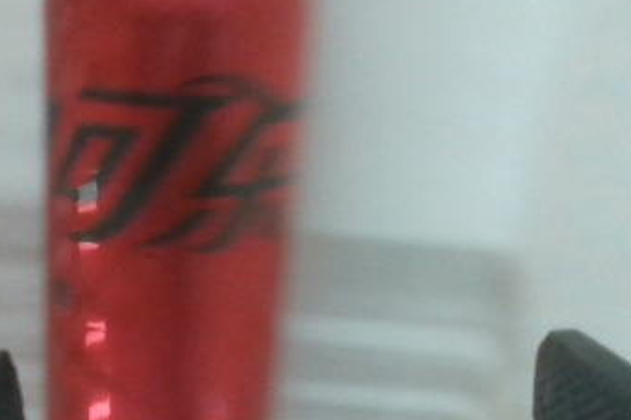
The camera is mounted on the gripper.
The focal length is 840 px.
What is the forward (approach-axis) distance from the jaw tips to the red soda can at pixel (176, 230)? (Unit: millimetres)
66 millimetres.

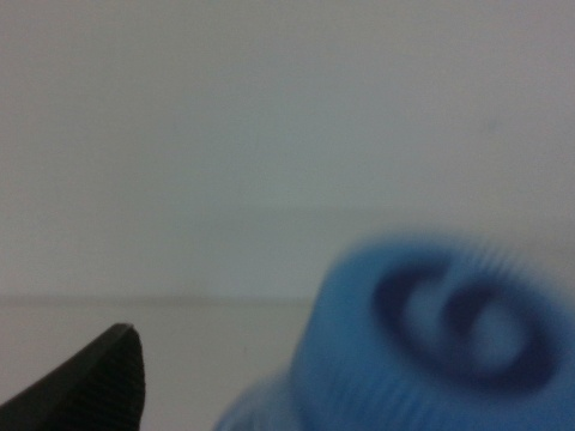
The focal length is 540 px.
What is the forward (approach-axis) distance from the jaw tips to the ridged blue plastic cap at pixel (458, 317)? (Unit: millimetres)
150 millimetres.

